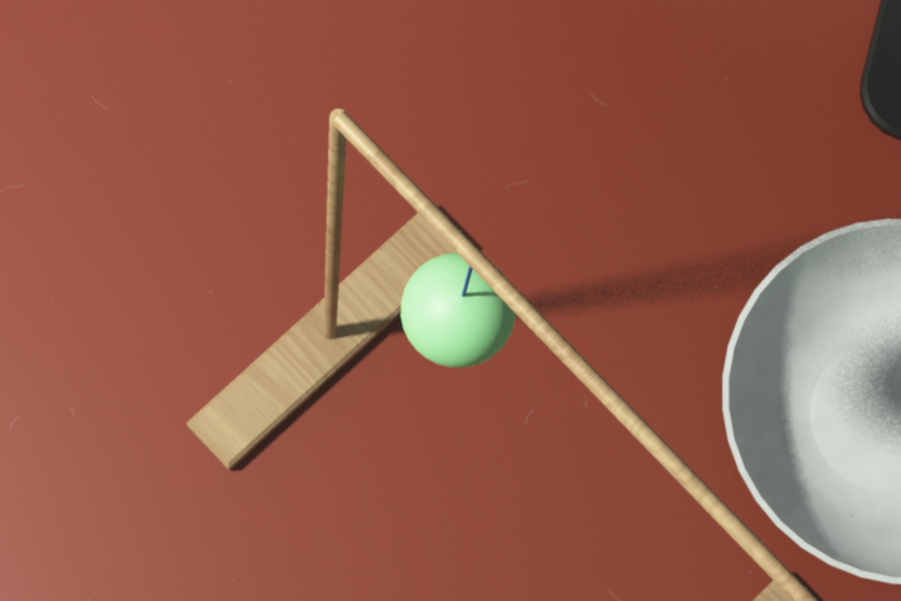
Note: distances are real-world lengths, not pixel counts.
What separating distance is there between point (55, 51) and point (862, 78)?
15.88 inches

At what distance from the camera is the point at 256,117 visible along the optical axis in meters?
1.261

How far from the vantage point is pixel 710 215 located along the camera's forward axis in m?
1.262

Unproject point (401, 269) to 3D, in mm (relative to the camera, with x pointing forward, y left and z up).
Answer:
(1235, 24, 15)

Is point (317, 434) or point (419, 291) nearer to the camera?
point (419, 291)

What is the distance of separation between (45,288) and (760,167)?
1.177ft

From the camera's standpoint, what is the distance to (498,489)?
1.227m

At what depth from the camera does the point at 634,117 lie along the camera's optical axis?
50.05 inches

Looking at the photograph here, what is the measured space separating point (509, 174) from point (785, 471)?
200mm

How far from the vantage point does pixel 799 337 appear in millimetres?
1239

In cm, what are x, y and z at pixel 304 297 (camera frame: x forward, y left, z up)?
(124.2, 7.1, 0.2)

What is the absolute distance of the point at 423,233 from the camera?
1240 millimetres

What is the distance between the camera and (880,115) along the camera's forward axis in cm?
126.8

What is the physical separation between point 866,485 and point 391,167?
1.472 feet

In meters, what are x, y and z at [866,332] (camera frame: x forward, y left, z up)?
(1.249, -0.205, -0.016)

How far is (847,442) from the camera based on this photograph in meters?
1.237

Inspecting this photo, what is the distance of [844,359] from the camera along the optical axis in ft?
4.088

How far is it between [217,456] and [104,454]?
55 millimetres

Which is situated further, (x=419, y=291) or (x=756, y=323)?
(x=756, y=323)

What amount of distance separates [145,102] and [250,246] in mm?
90
